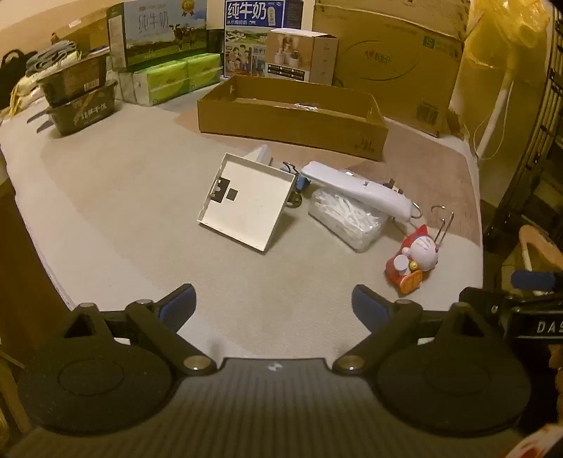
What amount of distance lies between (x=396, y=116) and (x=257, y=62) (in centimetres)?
42.8

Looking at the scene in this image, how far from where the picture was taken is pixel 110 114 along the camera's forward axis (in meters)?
0.550

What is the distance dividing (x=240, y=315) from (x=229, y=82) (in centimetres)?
52.5

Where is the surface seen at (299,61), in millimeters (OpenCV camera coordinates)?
(58, -380, 531)

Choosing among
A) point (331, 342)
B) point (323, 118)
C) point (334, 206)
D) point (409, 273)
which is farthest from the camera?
point (323, 118)

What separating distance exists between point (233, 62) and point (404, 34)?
1.709 feet

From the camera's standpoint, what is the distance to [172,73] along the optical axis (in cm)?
56.3

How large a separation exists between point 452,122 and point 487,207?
661 mm

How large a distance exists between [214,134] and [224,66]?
453 millimetres

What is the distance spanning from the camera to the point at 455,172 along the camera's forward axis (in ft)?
1.478

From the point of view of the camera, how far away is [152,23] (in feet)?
1.561

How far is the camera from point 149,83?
524 millimetres

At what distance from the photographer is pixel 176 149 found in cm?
42.1

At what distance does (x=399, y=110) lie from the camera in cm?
58.9

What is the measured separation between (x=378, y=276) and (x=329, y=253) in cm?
6.1

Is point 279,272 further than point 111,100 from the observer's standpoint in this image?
No

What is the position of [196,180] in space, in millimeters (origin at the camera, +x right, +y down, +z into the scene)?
(-111, -61, 360)

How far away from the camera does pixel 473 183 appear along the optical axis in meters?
0.431

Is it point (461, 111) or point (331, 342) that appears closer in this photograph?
point (331, 342)

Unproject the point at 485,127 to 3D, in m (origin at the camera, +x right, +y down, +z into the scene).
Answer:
(0.901, -0.409, 0.793)

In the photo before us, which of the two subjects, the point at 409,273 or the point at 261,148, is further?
the point at 261,148

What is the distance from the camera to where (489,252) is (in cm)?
92.2

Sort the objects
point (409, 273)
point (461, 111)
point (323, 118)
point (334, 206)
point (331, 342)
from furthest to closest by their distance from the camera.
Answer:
point (461, 111) → point (323, 118) → point (334, 206) → point (409, 273) → point (331, 342)
